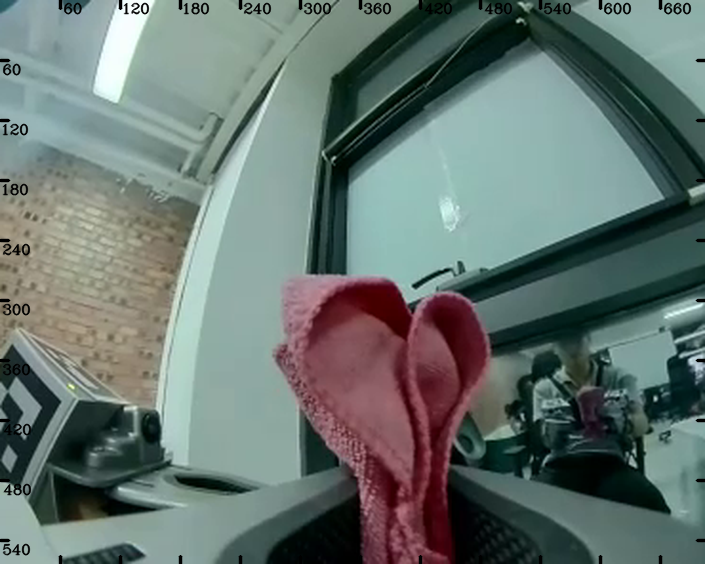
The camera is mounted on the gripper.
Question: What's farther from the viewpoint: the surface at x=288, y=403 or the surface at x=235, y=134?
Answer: The surface at x=235, y=134

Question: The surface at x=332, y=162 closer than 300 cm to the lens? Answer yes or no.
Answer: Yes

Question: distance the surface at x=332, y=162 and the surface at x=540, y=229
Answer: 82.8 cm

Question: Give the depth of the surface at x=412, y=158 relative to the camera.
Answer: 83.0 cm

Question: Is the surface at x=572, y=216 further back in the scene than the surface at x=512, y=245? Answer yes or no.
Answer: No

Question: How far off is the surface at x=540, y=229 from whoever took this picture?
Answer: 45.7 cm

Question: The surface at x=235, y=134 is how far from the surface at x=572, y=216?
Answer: 215.3 cm

